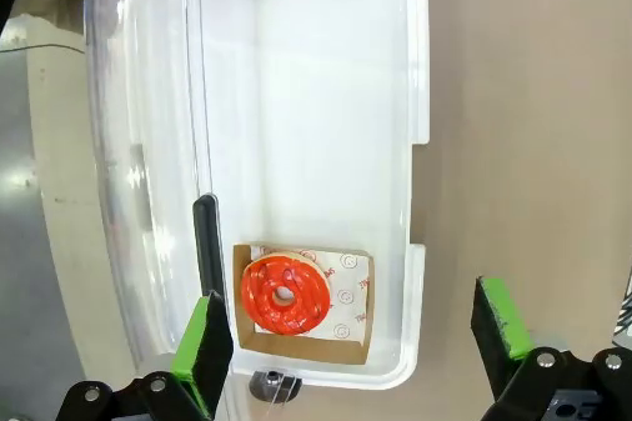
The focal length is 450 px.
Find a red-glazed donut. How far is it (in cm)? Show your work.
Location: (289, 317)
Endpoints: (241, 293), (329, 293)
Span in pixels = 329 − 241 = 88 px
Actual span ≈ 9.1 cm
Distance = focal length × actual span ÷ span in pixels = 450 × 9.1 ÷ 88 = 46.5 cm
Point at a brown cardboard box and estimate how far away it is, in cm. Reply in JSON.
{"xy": [297, 346], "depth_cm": 46.8}
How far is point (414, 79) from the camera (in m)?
0.39
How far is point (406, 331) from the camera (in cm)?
43.9
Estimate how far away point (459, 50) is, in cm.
39.6
